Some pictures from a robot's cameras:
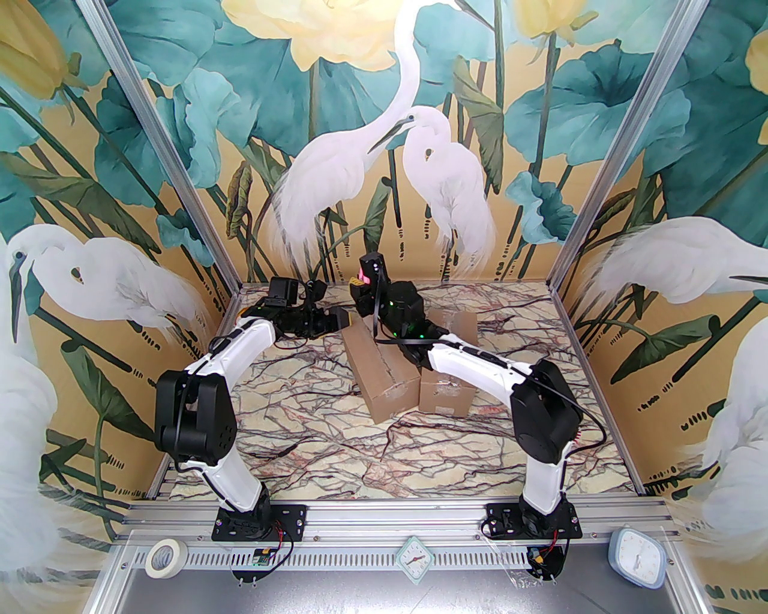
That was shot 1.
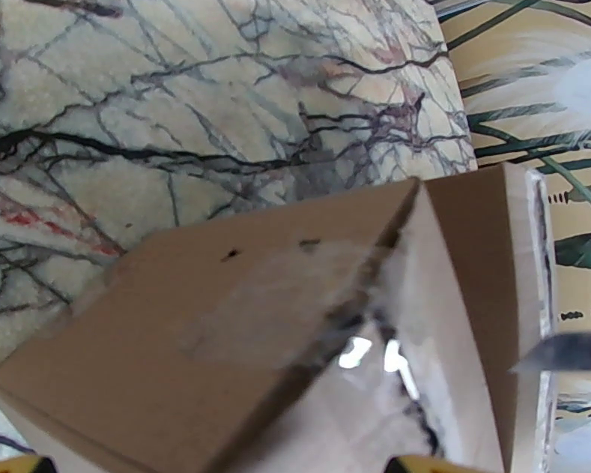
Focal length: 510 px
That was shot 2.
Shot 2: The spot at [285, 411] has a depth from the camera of 10.6 centimetres.
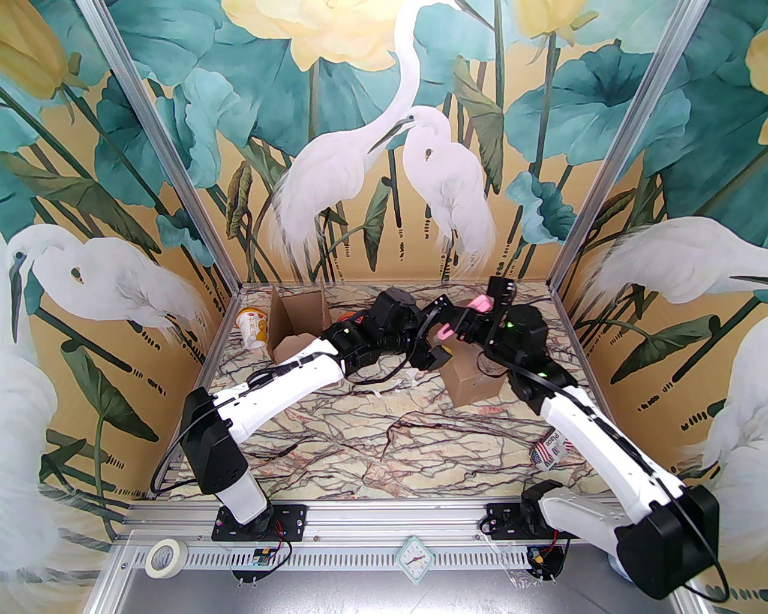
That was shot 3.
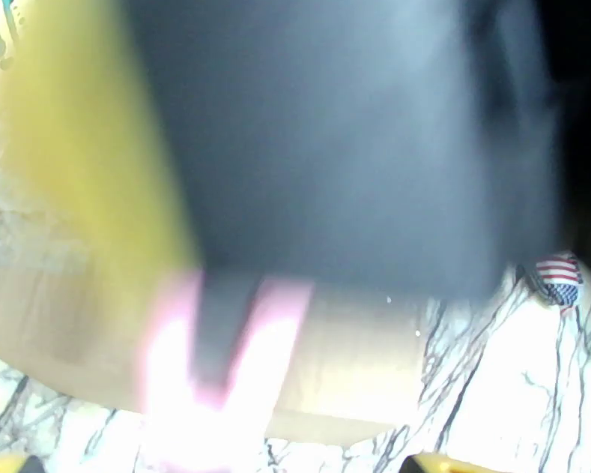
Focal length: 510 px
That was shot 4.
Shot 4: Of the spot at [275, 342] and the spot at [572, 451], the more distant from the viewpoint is the spot at [572, 451].
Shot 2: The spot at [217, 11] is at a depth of 34.1 centimetres.
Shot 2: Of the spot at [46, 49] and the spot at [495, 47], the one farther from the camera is the spot at [495, 47].
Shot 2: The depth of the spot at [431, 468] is 8.4 centimetres.
